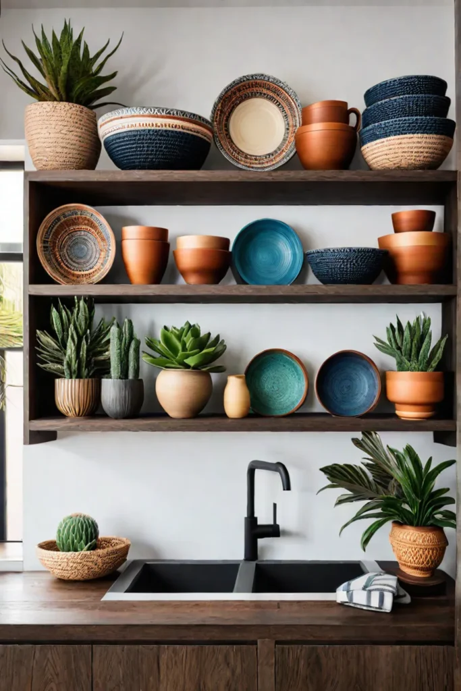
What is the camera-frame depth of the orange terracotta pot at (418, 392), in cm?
184.5
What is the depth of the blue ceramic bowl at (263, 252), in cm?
205.7
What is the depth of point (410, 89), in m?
1.808
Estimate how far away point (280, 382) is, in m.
2.043
